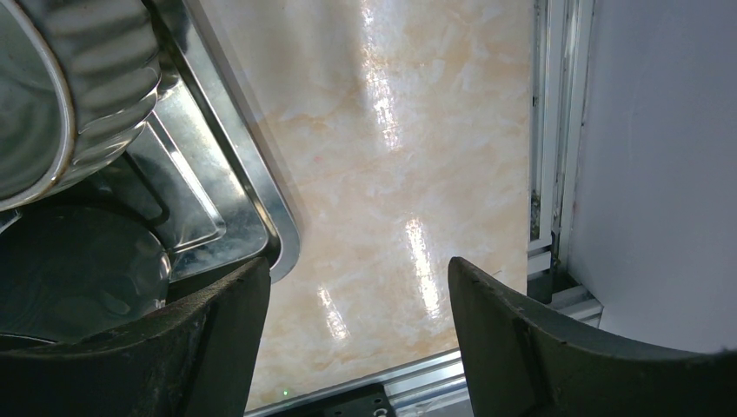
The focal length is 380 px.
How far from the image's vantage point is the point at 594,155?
29.9 centimetres

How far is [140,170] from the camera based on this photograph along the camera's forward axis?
7.92 inches

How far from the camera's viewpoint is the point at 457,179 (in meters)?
0.242

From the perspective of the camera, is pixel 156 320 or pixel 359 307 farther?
pixel 359 307

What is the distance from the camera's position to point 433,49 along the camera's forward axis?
19.3 centimetres

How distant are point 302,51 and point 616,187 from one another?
25.5 cm

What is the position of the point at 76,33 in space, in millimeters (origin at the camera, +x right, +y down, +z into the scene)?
(-81, -49, 102)

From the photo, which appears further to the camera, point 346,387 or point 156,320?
point 346,387

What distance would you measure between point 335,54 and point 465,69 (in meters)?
0.070

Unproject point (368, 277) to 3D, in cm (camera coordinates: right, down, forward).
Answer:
(0.0, 4.9, 27.8)

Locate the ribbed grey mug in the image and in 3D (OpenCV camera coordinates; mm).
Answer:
(79,87), at (-82, -35, 105)

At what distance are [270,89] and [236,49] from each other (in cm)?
2.4

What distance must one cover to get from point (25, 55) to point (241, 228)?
0.126 m

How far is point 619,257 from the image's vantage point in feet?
1.026

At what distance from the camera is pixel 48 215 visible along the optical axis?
0.626 feet

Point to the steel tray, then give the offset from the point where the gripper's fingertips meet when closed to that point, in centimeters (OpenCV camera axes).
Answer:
(253, 174), offset (-5.9, -4.1, 5.6)

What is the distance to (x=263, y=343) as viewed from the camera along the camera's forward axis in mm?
299

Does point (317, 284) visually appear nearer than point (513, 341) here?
No

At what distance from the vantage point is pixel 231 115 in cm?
18.6
